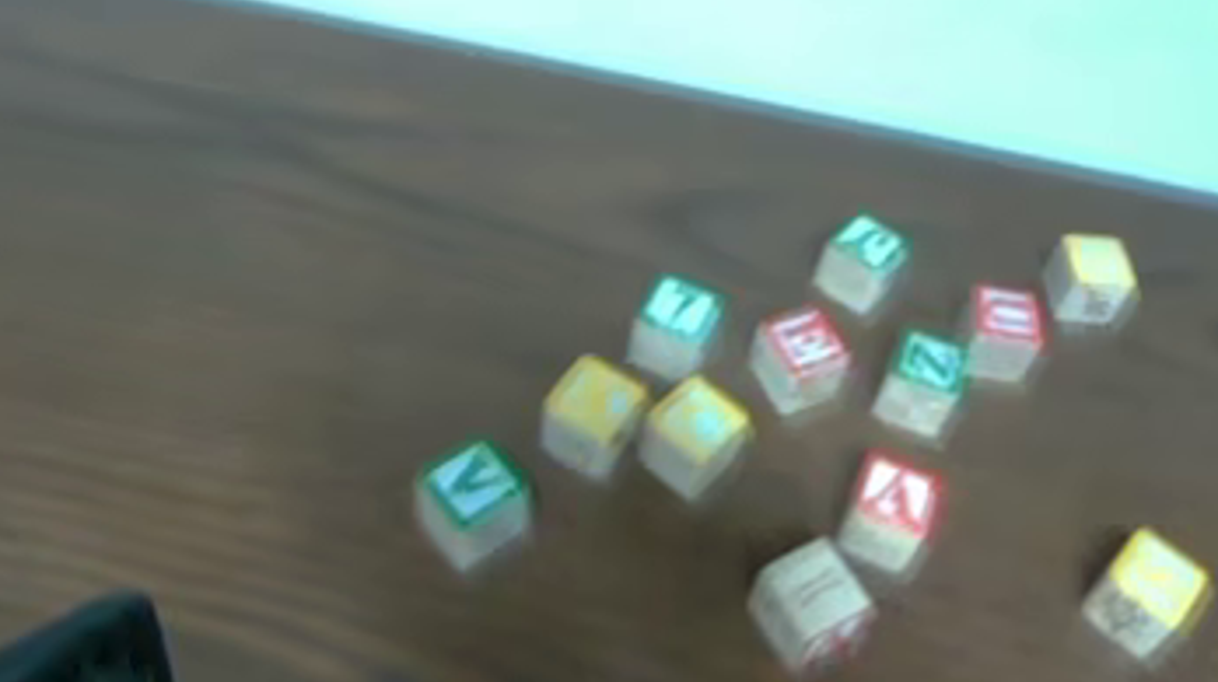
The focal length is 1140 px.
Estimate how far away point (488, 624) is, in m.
0.408
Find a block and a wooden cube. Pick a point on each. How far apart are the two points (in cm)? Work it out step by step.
Block: pixel (593, 410), depth ≈ 44.0 cm
Wooden cube: pixel (701, 428), depth ≈ 44.2 cm
Difference across the image ≈ 4.2 cm
Depth difference = 44.2 - 44.0 = 0.2 cm
Straight-line distance = √(difference across the image² + depth difference²) = √(4.2² + 0.2²) = 4.2 cm
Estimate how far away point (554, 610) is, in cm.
41.6
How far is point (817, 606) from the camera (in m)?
0.399
